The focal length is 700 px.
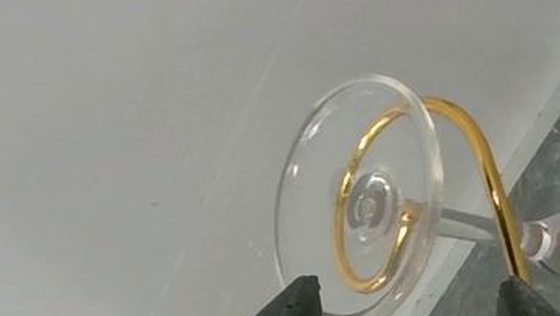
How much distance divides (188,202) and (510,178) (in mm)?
260

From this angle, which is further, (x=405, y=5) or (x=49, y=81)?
(x=405, y=5)

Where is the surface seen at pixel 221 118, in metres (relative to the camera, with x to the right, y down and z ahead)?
(-0.034, -0.024, 0.456)

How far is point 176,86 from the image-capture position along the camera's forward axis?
432 millimetres

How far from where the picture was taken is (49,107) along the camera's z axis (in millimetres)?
414

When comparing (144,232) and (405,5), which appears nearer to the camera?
(405,5)

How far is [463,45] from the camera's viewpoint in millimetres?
489

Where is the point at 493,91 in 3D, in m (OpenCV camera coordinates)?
(0.165, -0.052, 0.525)

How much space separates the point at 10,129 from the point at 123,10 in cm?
9.0

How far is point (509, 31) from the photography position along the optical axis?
0.49 m

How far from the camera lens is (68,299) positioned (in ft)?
1.62

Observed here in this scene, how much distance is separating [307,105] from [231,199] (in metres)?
0.08

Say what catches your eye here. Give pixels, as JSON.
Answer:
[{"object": "clear wine glass", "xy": [362, 205]}]

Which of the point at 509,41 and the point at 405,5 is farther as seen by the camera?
the point at 509,41

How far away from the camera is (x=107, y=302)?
508 mm

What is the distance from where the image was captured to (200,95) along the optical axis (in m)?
0.44

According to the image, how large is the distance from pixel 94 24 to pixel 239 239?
190mm

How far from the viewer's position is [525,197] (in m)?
0.54
